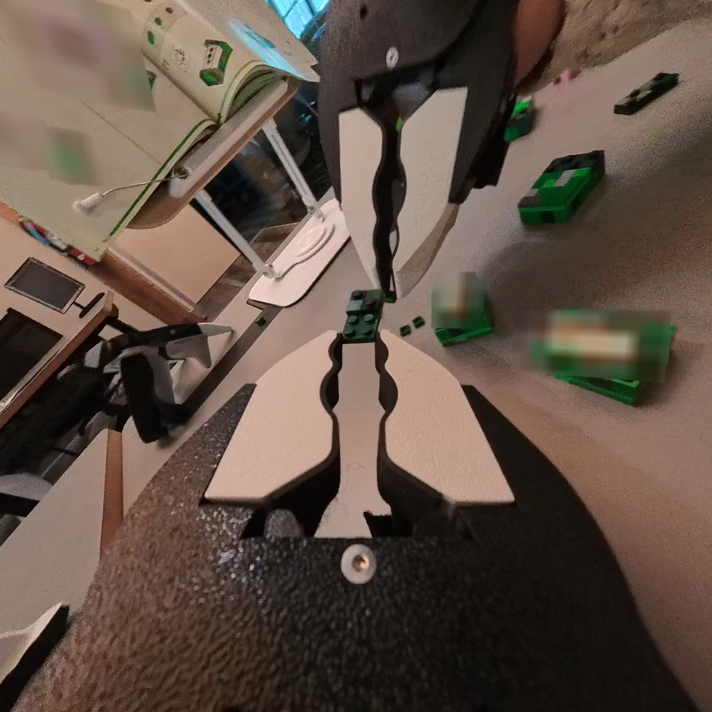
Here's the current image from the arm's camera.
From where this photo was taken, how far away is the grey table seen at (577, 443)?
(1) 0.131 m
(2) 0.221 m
1
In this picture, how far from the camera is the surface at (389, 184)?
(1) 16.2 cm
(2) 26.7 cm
1
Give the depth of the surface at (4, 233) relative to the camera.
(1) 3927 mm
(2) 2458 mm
2
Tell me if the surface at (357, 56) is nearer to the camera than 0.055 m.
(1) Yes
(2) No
2
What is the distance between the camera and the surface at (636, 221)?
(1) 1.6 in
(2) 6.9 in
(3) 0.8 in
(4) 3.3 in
2
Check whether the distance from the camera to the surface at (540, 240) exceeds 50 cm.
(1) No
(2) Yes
1
